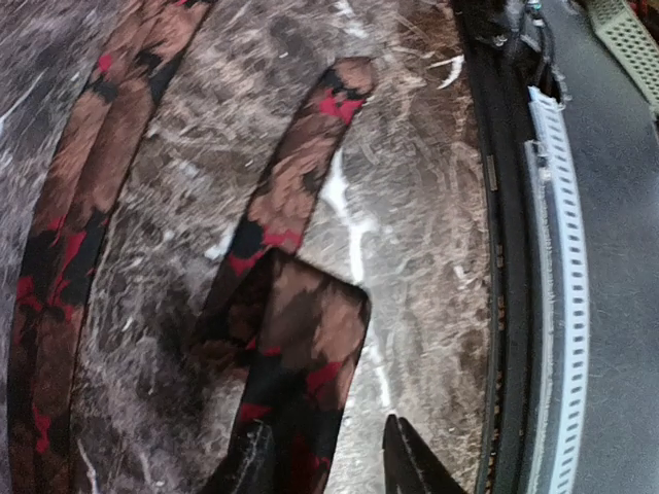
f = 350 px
How much farther away does the spot at pixel [459, 90] sit than the spot at pixel [166, 241]? (Unit: inches)
=> about 3.1 inches
distance from camera to the spot at pixel [365, 260]? (Unit: inches)
=> about 7.7 inches
Which one is deeper in the image, the spot at pixel [613, 220] or the spot at pixel [187, 354]?
=> the spot at pixel [613, 220]
Camera-to-spot at pixel [117, 410] range? (Unit: inches)
=> about 5.6 inches
Does the spot at pixel [552, 168] fall at a range of less than 20 inches from the camera? True or false?
=> true
